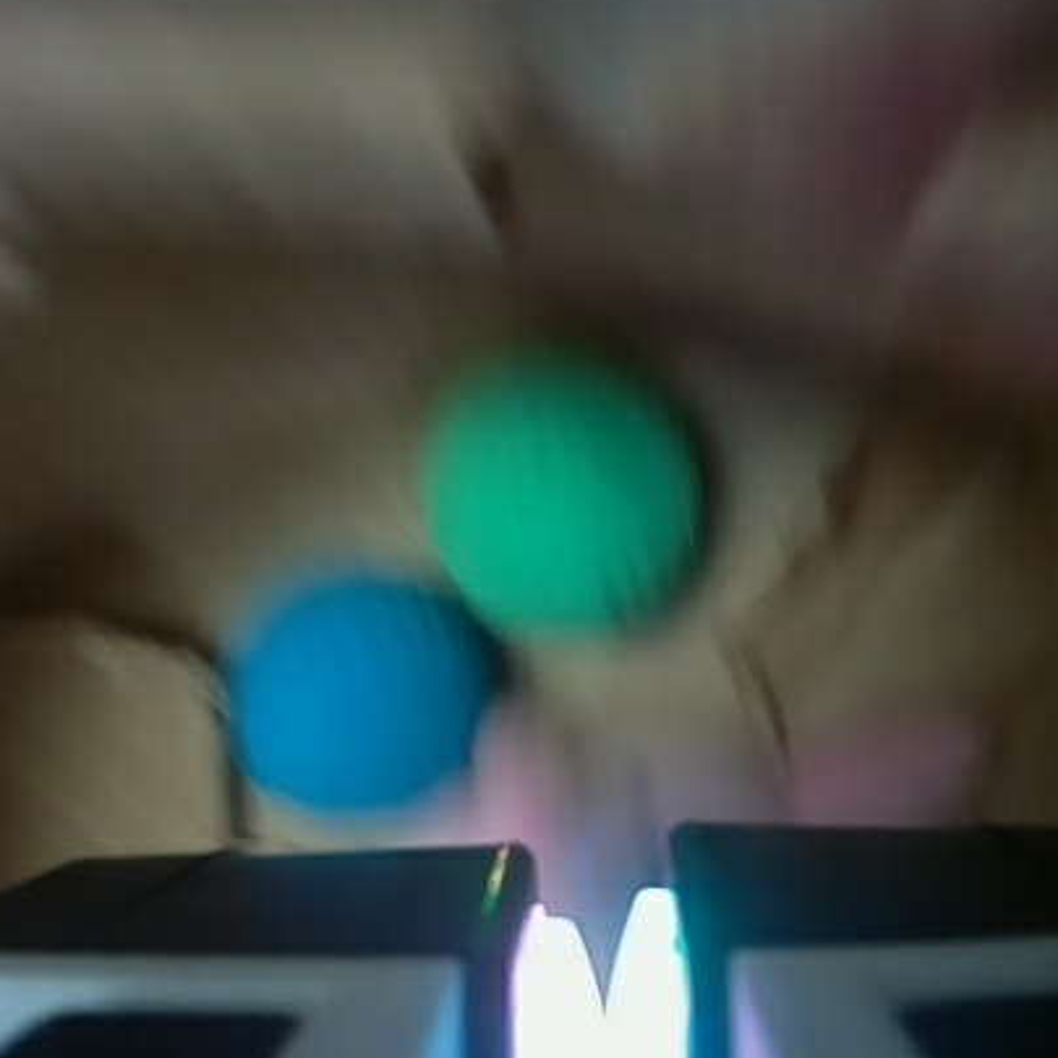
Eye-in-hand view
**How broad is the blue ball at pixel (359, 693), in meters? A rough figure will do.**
0.04 m

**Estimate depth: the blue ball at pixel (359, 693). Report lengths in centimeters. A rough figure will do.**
12 cm

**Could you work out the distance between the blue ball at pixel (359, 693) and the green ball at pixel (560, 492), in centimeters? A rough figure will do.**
4 cm

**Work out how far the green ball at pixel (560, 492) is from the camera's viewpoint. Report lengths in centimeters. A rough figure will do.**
11 cm

